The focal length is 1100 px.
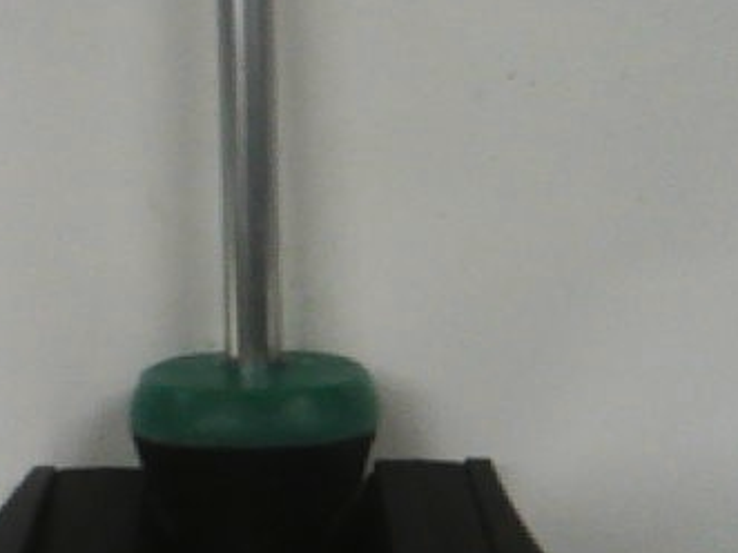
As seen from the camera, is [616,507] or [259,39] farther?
[616,507]

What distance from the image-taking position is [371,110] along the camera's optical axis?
0.413 ft

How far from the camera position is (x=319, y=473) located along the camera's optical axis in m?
0.10

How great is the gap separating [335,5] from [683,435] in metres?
0.07

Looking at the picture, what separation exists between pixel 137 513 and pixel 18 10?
58 mm

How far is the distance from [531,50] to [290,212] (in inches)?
1.30

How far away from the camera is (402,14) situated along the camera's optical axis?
4.93 inches

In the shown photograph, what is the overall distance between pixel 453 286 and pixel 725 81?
0.127ft

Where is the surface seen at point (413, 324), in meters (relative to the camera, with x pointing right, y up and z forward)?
(0.005, -0.006, 0.130)

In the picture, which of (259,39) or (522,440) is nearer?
(259,39)

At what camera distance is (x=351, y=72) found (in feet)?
0.41

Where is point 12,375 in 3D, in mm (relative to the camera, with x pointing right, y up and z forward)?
(-41, -12, 125)

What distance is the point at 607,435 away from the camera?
5.33 inches

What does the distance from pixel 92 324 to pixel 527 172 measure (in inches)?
2.10

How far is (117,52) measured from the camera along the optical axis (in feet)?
0.40

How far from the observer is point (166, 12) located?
0.12 metres

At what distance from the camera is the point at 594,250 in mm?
132

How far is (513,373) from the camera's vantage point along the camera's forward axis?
0.435 feet

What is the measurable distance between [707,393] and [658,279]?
15 mm

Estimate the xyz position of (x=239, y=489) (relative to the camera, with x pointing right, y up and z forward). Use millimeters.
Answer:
(-12, -20, 101)
